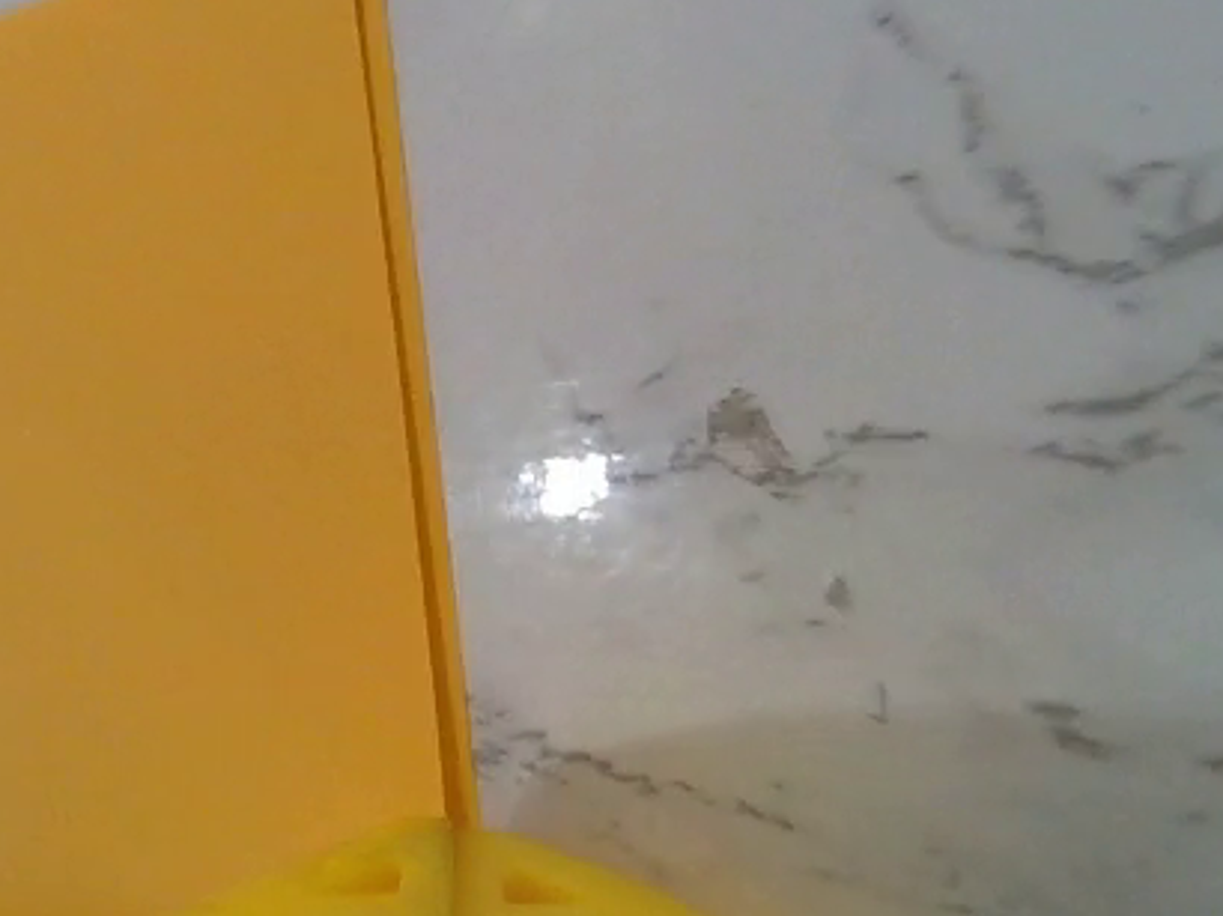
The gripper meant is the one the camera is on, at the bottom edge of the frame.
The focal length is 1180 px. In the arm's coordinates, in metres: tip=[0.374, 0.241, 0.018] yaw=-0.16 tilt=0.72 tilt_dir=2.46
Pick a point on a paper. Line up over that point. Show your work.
Paper: at (87, 490)
Going straight down, the gripper lands at: (490, 867)
Offset right in the image ≈ -0.050 m
Offset up in the image ≈ 0.027 m
Image right, in the arm's axes = (cos(yaw), sin(yaw)) = (cos(-0.16), sin(-0.16)) = (0.987, -0.159)
Image up, in the arm's axes = (-sin(yaw), cos(yaw)) = (0.159, 0.987)
Move = offset right × image right + offset up × image up = -0.050 × (0.987, -0.159) + 0.027 × (0.159, 0.987) = (-0.045, 0.035) m
Goal = tip + move = (0.374, 0.241) + (-0.045, 0.035) = (0.329, 0.276) m
Distance to move = √((-0.045)² + 0.035²) = 0.057 m
Lined up before moving (within 0.02 m)? 0.057 ≥ 0.02, so no
